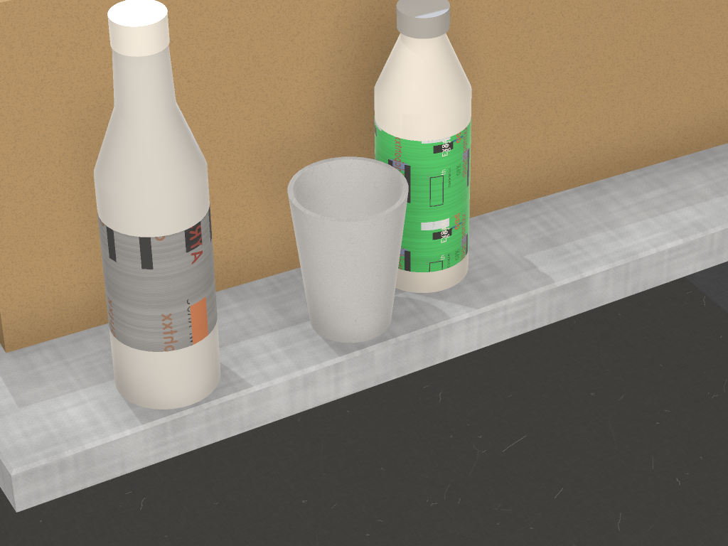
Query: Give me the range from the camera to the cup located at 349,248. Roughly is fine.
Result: It's about 1.2 m away.
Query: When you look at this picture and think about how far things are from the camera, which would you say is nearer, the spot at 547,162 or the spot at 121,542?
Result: The spot at 547,162 is in front.
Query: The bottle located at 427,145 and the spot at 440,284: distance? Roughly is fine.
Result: 0.1 m
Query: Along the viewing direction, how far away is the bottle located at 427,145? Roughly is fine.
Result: 1.2 m from the camera.
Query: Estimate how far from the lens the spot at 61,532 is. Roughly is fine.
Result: Maybe 2.3 m.
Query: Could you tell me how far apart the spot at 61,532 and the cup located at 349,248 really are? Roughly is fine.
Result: It comes to 1.2 m.
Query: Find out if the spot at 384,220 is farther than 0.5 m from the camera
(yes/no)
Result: Yes
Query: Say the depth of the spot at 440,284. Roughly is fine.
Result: It's about 1.2 m away.
